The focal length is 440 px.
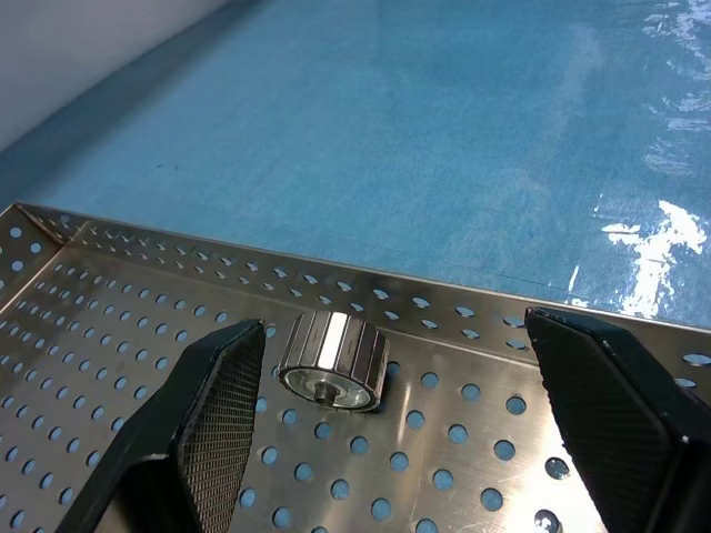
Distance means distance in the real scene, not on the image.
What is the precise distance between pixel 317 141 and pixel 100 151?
0.223m

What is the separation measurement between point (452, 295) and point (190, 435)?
119 mm

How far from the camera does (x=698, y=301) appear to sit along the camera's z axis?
0.176 m

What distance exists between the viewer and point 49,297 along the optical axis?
0.927 feet

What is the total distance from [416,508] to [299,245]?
145 mm

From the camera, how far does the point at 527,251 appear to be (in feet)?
0.679

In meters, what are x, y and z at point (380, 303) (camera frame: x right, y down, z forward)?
(0.011, 0.015, 0.192)

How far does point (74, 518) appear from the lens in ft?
0.179

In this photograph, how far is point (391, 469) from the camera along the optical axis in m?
0.170

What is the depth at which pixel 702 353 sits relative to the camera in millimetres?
132

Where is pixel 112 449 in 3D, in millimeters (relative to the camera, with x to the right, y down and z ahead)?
(-35, 26, 62)

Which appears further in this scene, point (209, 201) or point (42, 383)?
point (209, 201)

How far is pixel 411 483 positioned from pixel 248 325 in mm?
106

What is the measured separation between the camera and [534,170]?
23.6 cm

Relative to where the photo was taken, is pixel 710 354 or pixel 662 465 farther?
pixel 710 354

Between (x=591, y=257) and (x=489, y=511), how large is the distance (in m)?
0.119

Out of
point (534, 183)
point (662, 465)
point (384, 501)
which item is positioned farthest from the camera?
point (534, 183)

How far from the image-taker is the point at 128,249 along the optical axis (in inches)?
10.50

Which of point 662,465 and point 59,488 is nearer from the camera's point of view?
point 662,465

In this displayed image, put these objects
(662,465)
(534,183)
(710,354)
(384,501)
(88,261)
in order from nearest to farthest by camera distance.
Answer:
1. (662,465)
2. (710,354)
3. (384,501)
4. (534,183)
5. (88,261)

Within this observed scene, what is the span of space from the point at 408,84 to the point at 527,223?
0.156m

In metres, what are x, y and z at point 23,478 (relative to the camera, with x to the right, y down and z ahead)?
(-0.157, 0.100, 0.206)

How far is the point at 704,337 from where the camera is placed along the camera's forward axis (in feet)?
0.414
